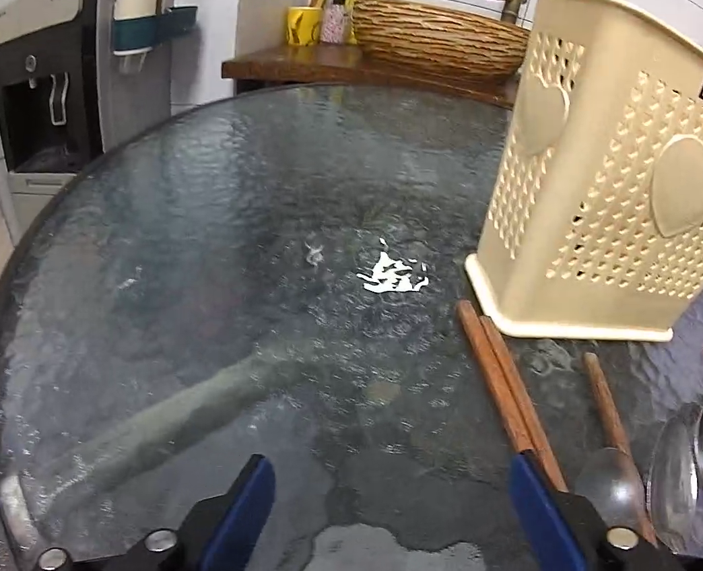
- pixel 151,373 camera depth: 16 cm
- closest between pixel 547,423 and pixel 644,340: Pixel 547,423
- pixel 221,44 range from camera: 75 cm
- camera depth of pixel 337,312: 19 cm
- pixel 337,312 ↔ pixel 547,423 distance: 11 cm
- measured depth of pixel 656,168: 13 cm
- estimated depth of pixel 504,281: 19 cm
